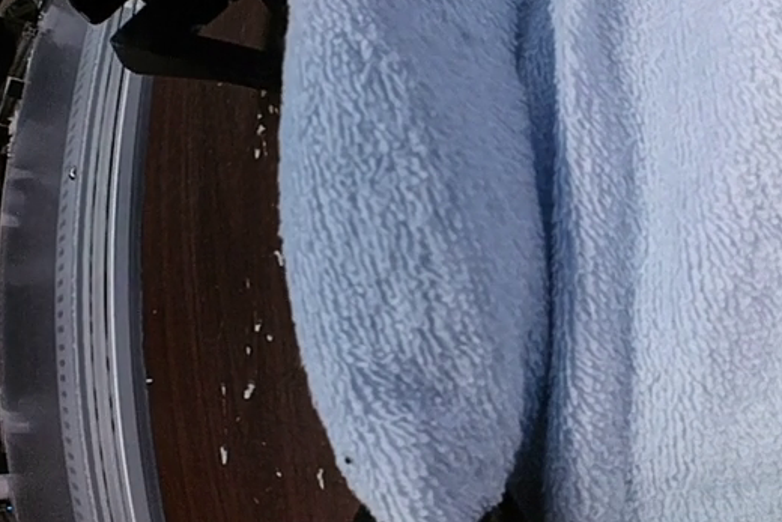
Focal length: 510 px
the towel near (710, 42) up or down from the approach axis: up
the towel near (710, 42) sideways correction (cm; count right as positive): +4.7
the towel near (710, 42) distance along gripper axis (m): 0.021
